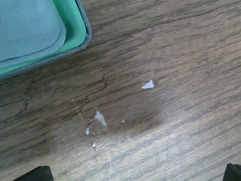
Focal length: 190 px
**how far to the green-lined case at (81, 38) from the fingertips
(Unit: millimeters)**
73 mm.

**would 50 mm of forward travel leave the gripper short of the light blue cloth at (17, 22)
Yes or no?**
No.

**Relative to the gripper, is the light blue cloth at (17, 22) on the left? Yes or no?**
Yes.

